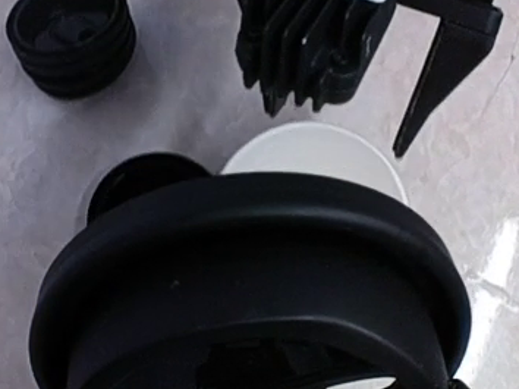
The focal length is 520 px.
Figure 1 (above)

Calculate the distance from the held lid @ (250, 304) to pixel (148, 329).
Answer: 1.5 centimetres
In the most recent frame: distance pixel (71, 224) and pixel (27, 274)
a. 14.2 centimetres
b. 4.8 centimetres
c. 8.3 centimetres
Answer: b
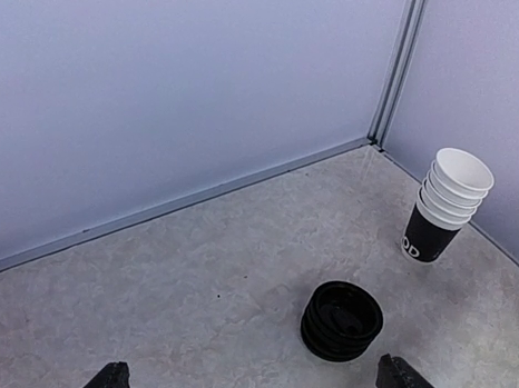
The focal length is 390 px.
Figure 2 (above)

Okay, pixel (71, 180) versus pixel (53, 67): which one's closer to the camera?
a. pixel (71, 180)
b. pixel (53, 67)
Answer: b
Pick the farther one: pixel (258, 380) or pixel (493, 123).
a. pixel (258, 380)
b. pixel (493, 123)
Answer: b
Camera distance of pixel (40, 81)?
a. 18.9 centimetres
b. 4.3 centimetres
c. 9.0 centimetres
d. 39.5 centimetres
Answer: d
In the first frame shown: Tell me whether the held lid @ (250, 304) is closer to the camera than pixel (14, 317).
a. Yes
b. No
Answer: a
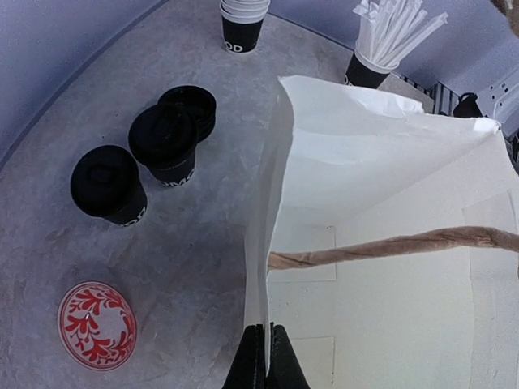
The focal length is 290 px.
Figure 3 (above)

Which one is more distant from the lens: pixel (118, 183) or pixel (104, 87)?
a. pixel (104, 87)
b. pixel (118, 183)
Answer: a
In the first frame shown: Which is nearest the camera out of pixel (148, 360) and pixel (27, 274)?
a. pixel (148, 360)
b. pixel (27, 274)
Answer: a
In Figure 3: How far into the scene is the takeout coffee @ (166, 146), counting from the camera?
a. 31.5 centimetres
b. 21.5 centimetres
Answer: a
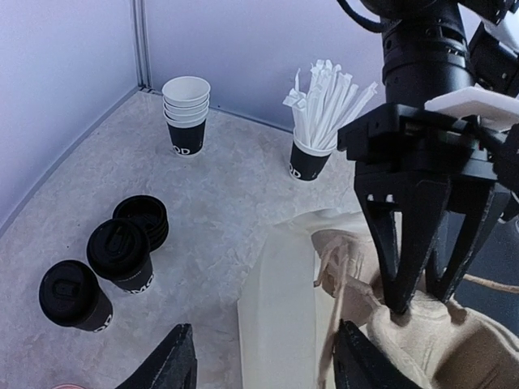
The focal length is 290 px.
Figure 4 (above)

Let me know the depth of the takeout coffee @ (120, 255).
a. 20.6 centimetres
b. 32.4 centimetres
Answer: b
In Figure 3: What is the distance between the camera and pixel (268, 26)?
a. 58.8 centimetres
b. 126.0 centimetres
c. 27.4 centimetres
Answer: a
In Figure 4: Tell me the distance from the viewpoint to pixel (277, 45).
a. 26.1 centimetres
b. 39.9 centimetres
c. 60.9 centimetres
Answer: c
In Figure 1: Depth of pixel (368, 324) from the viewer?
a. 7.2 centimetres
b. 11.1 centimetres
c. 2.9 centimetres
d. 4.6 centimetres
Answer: a
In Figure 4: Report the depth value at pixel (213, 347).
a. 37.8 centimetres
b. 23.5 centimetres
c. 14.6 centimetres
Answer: a
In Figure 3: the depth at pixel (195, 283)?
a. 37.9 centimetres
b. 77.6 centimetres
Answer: a
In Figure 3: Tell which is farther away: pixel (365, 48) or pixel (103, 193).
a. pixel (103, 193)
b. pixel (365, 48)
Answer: b
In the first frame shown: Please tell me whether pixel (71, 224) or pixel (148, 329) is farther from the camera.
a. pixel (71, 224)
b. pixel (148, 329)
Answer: a
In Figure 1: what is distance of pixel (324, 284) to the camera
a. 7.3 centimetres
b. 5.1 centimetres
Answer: a
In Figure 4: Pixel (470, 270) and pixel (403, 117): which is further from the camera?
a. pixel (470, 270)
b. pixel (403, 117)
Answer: a
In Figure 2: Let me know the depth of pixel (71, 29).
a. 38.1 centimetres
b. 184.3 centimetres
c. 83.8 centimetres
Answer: a
